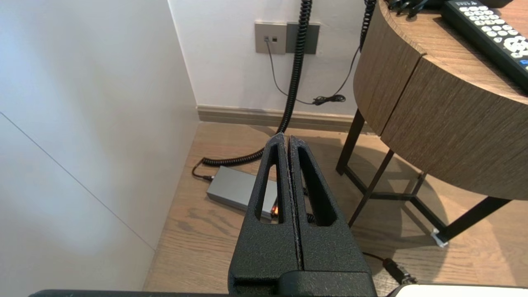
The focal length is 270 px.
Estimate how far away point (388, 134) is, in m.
0.44
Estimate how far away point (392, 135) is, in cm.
43.5
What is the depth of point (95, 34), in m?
0.49
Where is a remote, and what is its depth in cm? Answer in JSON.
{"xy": [481, 26], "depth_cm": 34.3}
